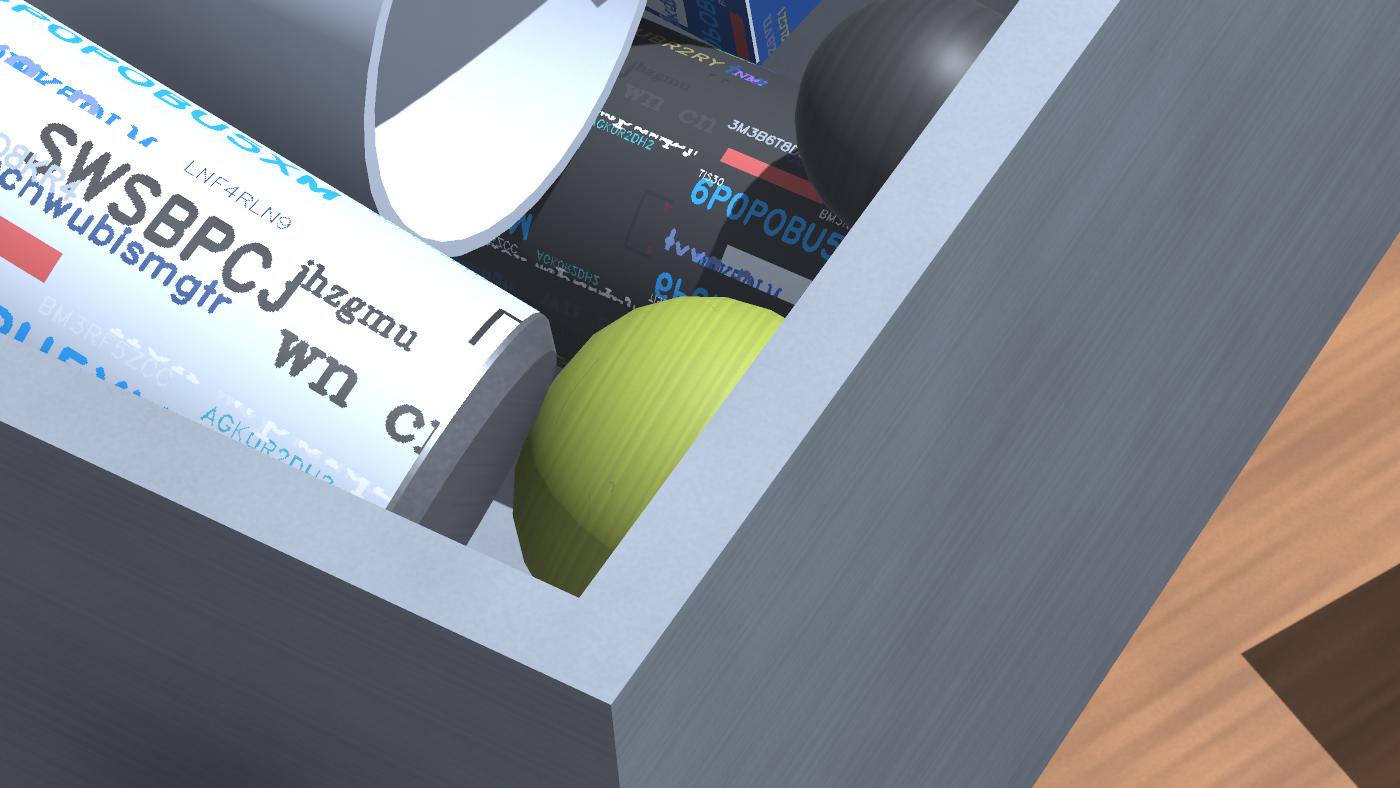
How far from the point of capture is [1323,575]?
95.1cm

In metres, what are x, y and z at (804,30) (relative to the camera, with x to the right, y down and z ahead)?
(0.020, -0.068, 1.031)

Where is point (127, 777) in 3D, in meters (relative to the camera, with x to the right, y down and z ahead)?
(-0.086, 0.058, 0.831)

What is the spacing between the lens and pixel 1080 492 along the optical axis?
0.885 meters

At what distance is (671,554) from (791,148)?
7.63 inches

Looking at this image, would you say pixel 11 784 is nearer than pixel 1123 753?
Yes

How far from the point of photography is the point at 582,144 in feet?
3.074

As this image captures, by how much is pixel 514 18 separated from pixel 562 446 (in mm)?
95

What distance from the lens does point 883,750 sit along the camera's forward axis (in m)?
0.847

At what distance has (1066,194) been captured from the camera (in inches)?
32.29

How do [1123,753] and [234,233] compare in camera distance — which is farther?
[1123,753]

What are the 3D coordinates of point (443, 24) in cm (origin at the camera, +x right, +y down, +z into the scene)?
(-4.4, -6.3, 94.5)

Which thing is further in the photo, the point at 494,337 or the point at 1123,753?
the point at 1123,753

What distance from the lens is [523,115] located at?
3.073 ft

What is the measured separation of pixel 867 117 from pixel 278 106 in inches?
3.72

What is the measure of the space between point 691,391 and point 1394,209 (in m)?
0.171

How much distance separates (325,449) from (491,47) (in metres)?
0.128

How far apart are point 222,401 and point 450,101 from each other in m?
0.118

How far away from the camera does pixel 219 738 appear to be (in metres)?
0.804

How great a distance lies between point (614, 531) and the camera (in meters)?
0.876

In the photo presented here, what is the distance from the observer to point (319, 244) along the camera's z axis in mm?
850
